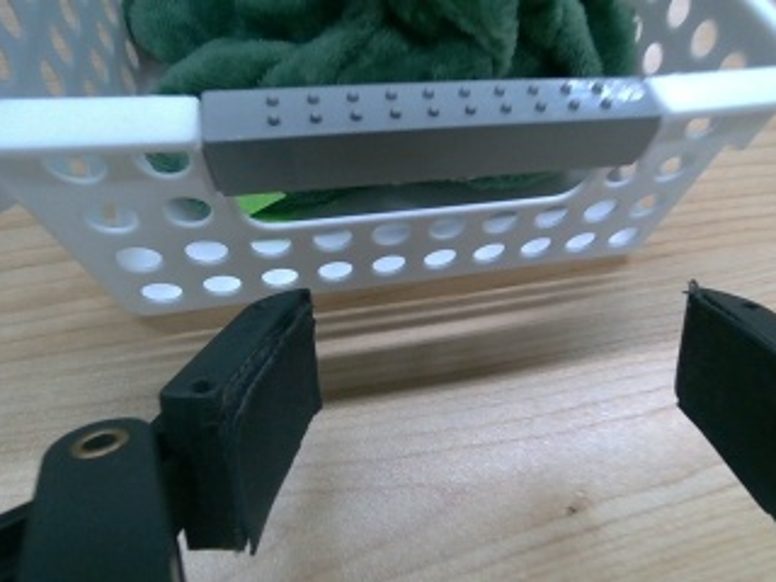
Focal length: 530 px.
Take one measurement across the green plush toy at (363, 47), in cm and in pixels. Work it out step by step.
Actual size ≈ 15.4 cm
Endpoints: (139, 47), (634, 47)
Size in pixels = 634 − 139 = 495 px
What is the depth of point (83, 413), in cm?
12.9
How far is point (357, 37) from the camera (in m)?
0.133
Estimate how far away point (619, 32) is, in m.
0.152
